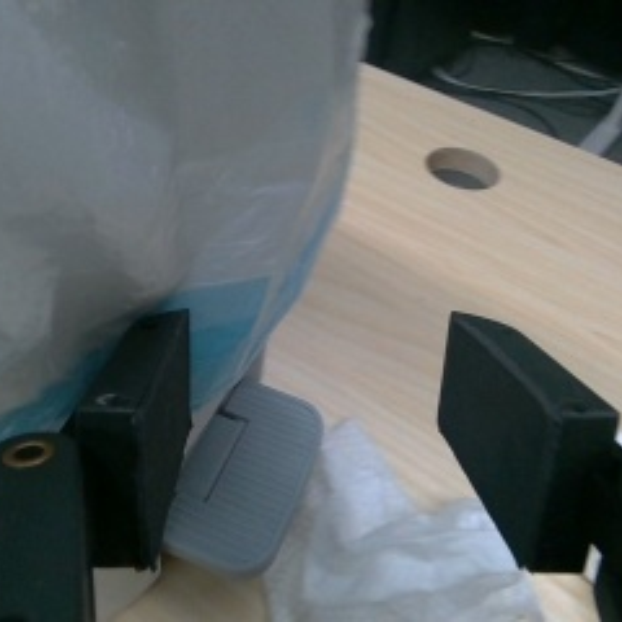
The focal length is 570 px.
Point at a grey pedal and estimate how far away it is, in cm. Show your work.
Position in the image: (250, 472)
Endpoints: (212, 569), (276, 389)
Size in the image = √((276 - 212)² + (569 - 389)²) = 191 px
Physical size ≈ 6.8 cm
Distance from the camera = focal length × physical size / size in the image = 570 × 6.8 / 191 = 20.3 cm
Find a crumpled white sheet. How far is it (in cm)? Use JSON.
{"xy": [392, 545], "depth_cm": 17.9}
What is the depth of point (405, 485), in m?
0.226
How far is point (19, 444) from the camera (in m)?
0.066
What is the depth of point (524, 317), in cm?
29.1
